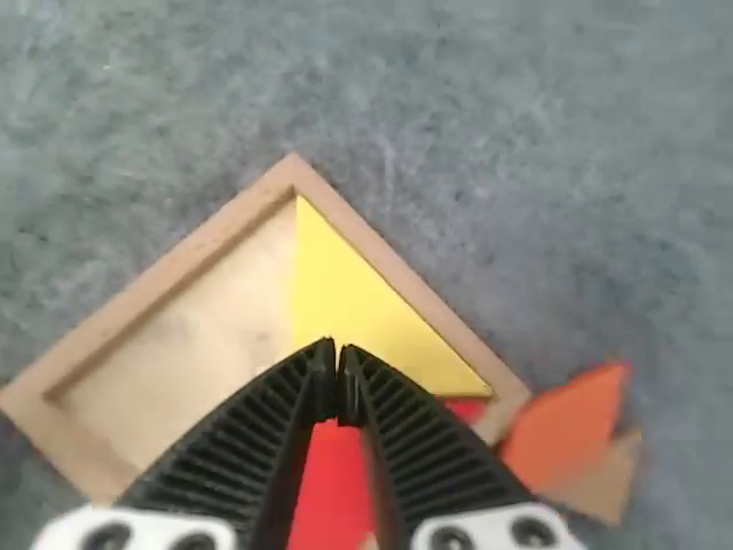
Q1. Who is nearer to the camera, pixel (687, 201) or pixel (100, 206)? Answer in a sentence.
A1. Comparing pixel (687, 201) with pixel (100, 206), the nearer to the camera is pixel (100, 206).

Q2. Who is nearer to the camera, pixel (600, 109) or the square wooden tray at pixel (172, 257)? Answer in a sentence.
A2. Comparing pixel (600, 109) with the square wooden tray at pixel (172, 257), the nearer to the camera is the square wooden tray at pixel (172, 257).

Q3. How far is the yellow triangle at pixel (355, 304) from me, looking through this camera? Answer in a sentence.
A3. The yellow triangle at pixel (355, 304) is at a depth of 17.7 cm.

